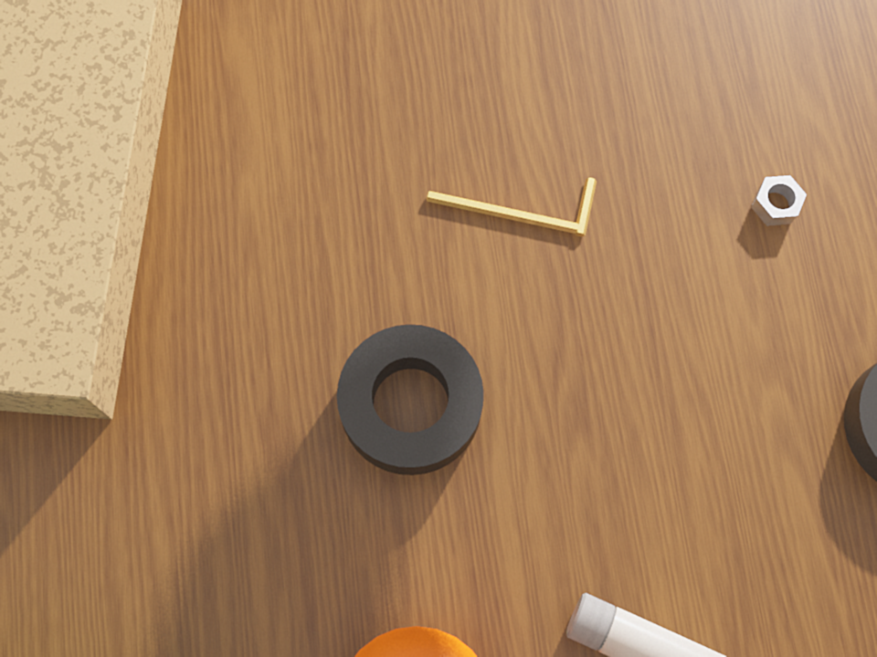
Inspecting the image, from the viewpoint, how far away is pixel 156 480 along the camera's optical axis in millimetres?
484

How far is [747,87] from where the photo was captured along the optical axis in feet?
1.775

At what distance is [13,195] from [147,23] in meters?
0.096

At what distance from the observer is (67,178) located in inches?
19.02

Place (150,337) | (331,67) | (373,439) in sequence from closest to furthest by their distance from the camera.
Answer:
(373,439) → (150,337) → (331,67)

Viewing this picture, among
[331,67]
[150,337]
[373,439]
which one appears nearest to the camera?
[373,439]

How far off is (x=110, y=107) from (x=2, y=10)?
70 millimetres

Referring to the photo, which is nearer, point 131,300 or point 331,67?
point 131,300

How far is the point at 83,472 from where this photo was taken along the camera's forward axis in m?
0.485

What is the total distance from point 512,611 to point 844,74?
29.5 cm

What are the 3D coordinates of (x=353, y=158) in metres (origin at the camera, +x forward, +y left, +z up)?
(0.528, 0.039, 0.078)

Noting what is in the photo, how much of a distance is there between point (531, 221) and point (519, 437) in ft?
0.322

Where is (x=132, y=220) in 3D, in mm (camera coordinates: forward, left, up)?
(497, 132, 47)

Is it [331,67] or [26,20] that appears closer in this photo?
[26,20]

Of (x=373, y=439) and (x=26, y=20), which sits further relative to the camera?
(x=26, y=20)

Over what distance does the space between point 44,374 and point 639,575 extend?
254mm

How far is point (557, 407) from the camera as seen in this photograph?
49.5cm

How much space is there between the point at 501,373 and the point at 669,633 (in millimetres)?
128

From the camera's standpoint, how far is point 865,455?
0.480 meters

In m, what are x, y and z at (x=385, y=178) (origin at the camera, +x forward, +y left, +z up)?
(0.526, 0.024, 0.068)

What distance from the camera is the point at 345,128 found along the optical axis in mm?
533

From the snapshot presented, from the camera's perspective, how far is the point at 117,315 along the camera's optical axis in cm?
48.6

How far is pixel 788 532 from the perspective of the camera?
1.577 ft
